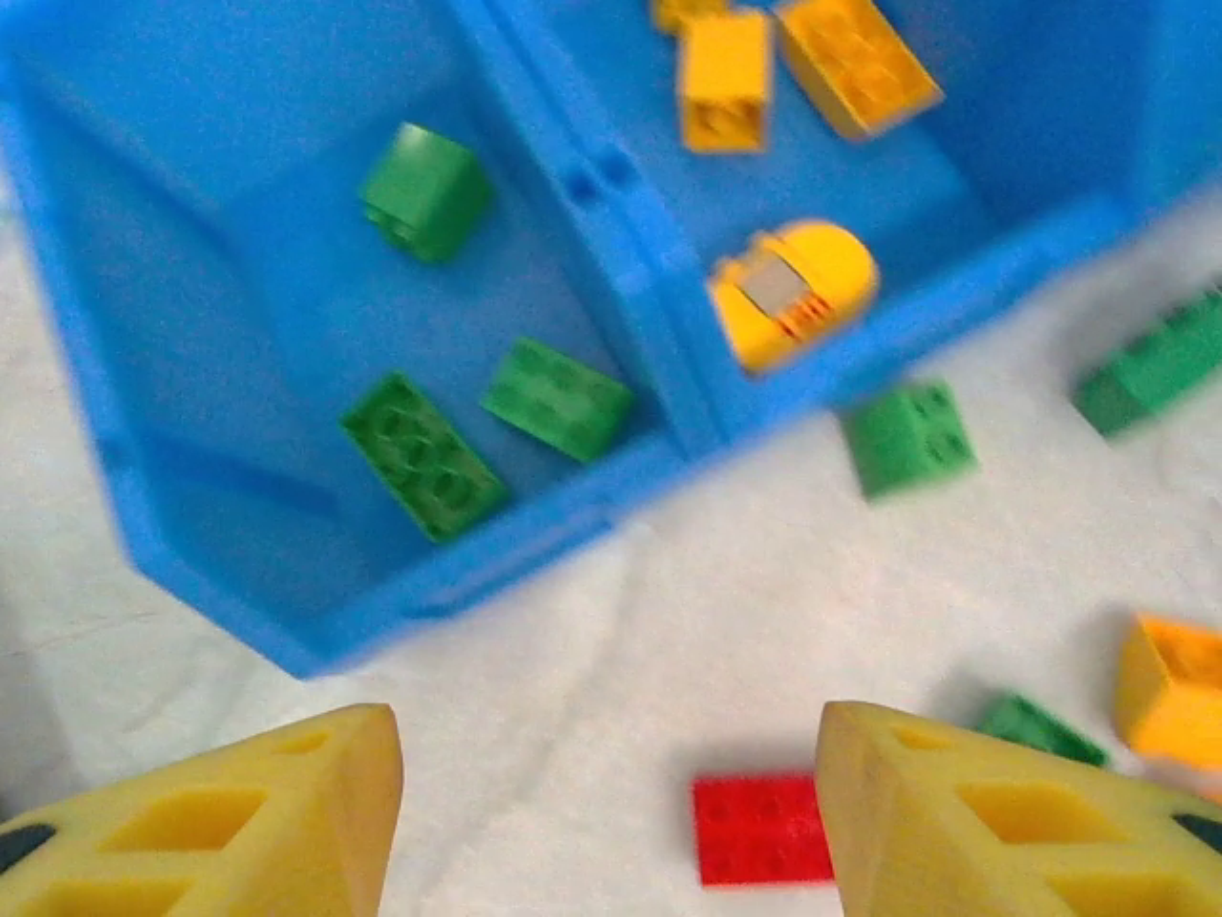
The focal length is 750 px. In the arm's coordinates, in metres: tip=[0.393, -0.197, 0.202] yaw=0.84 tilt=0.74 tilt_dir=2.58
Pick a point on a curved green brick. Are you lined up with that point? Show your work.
Curved green brick: pixel (905, 438)
Where the gripper would land, going straight down: (681, 696)
Offset right in the image ≈ 0.079 m
Offset up in the image ≈ 0.083 m
Image right, in the arm's axes = (cos(yaw), sin(yaw)) = (cos(0.84), sin(0.84)) = (0.667, 0.745)
Image up, in the arm's axes = (-sin(yaw), cos(yaw)) = (-0.745, 0.667)
Move = offset right * image right + offset up * image up = 0.079 * (0.667, 0.745) + 0.083 * (-0.745, 0.667) = (-0.009, 0.114) m
Goal = tip + move = (0.393, -0.197) + (-0.009, 0.114) = (0.384, -0.083) m
Length of the move = sqrt((-0.009)^2 + 0.114^2) = 0.114 m
Lined up (within 0.02 m)? 0.114 >= 0.02, so no
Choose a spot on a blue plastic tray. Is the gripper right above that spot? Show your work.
Blue plastic tray: pixel (193, 144)
Where the gripper would land, going straight down: (681, 696)
Offset right in the image ≈ -0.193 m
Offset up in the image ≈ 0.221 m
Image right, in the arm's axes = (cos(yaw), sin(yaw)) = (cos(0.84), sin(0.84)) = (0.667, 0.745)
Image up, in the arm's axes = (-sin(yaw), cos(yaw)) = (-0.745, 0.667)
Move = offset right * image right + offset up * image up = -0.193 * (0.667, 0.745) + 0.221 * (-0.745, 0.667) = (-0.293, 0.004) m
Goal = tip + move = (0.393, -0.197) + (-0.293, 0.004) = (0.100, -0.193) m
Length of the move = sqrt((-0.293)^2 + 0.004^2) = 0.293 m
Lined up (within 0.02 m)? 0.293 >= 0.02, so no
